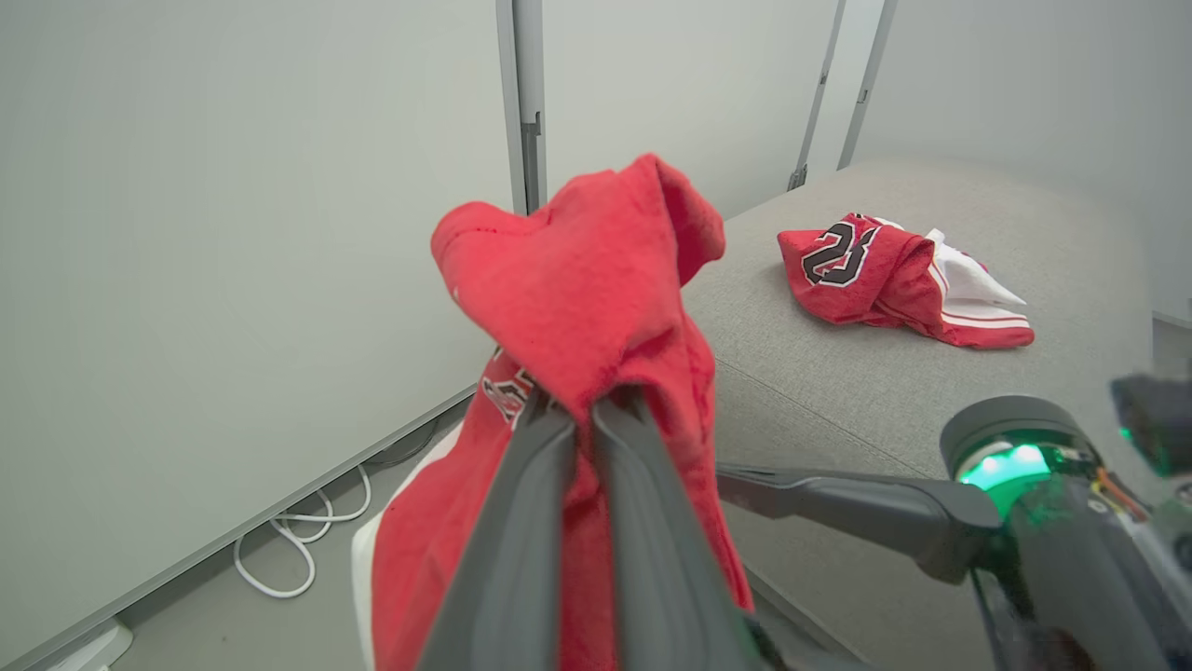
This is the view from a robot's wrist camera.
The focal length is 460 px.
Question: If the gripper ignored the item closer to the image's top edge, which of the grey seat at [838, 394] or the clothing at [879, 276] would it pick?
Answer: The grey seat

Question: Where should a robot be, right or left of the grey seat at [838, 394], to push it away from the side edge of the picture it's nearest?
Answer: Right

